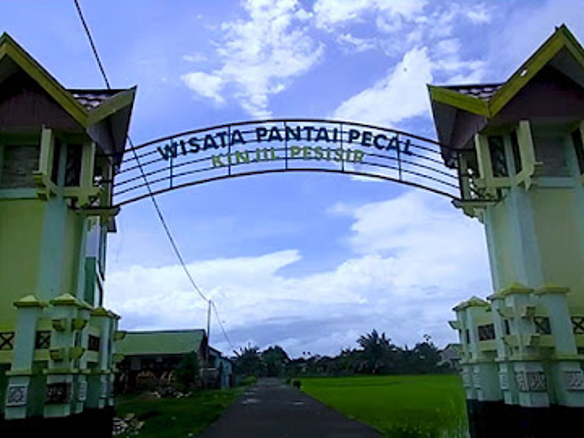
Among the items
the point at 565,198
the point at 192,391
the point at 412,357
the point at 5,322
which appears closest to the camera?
the point at 5,322

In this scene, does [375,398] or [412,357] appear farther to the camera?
[412,357]

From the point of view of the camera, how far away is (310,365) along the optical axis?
257 ft

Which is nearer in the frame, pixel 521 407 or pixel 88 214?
pixel 521 407

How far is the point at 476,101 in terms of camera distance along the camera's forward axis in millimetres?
7658

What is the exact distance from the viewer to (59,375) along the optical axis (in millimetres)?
6009

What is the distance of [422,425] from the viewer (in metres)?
10.3

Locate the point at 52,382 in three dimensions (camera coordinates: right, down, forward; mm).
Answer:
(-2623, 1785, 5975)

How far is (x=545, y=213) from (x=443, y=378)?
40.2 m

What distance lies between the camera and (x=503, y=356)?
22.5 ft

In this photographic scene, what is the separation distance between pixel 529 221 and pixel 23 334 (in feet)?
20.8

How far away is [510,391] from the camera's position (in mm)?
6804

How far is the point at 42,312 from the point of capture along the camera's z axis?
6.46 meters

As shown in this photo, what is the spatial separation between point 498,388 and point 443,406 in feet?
35.5

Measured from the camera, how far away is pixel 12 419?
5.88 m

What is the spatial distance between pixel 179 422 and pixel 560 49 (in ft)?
35.1

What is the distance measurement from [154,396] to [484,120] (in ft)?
71.8

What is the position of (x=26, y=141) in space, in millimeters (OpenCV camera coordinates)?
(-3674, -1066, 7537)

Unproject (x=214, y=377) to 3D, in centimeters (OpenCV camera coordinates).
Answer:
(-584, 1190, 4164)

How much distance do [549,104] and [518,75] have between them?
0.59 meters

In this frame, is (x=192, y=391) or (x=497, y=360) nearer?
(x=497, y=360)

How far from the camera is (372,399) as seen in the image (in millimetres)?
22789

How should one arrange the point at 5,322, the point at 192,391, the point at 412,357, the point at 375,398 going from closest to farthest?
the point at 5,322, the point at 375,398, the point at 192,391, the point at 412,357
